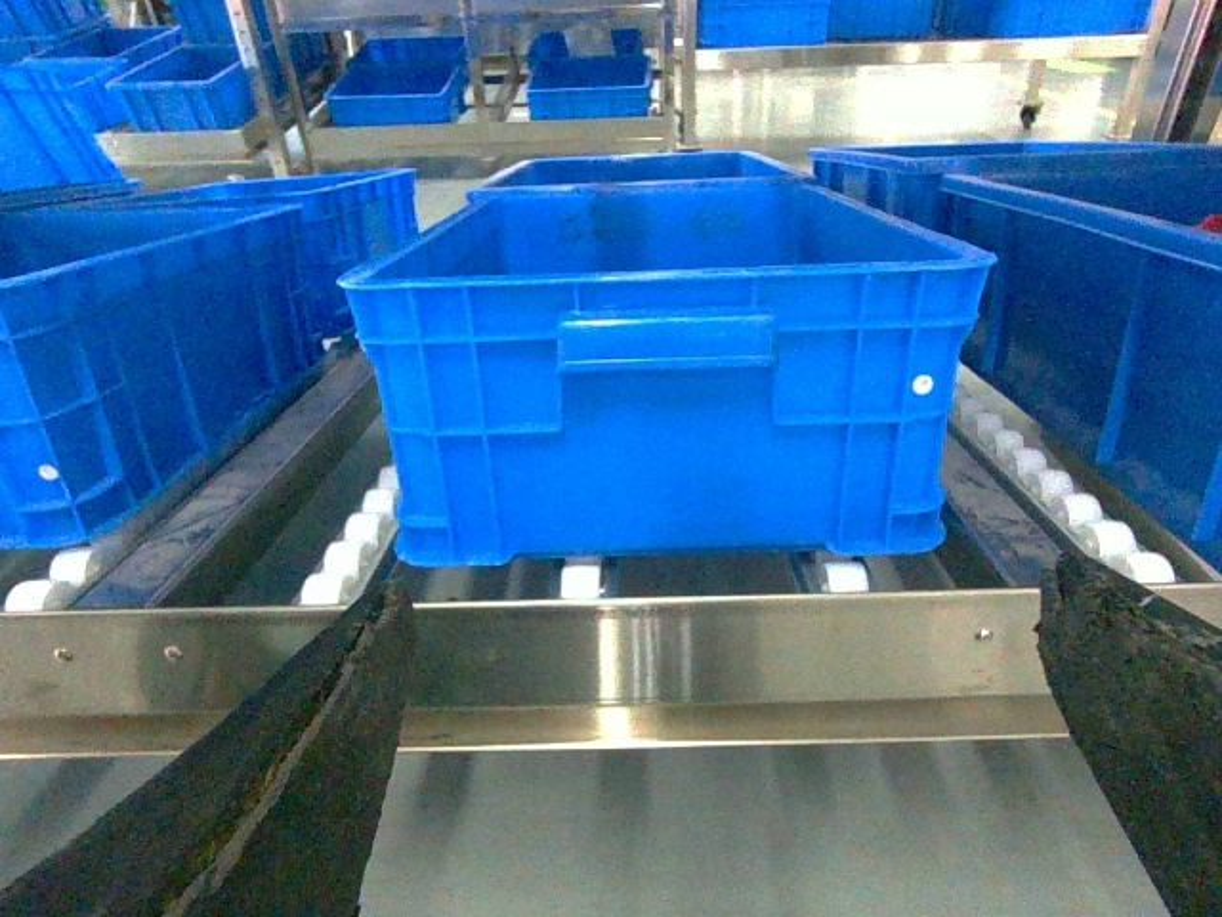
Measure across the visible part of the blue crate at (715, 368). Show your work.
True size ≈ 28.6 cm
Edges: (379, 378), (956, 362)
Size in pixels = √((956 - 379)² + (378 - 362)²) = 577 px
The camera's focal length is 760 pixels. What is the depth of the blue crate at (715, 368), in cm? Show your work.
Depth = focal length × true size / size in pixels = 760 × 28.6 / 577 = 37.7 cm
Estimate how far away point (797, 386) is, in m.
0.377
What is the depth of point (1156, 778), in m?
0.080
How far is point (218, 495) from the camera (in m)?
0.485
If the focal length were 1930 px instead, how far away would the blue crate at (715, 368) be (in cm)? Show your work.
Depth = focal length × true size / size in pixels = 1930 × 28.6 / 577 = 95.7 cm
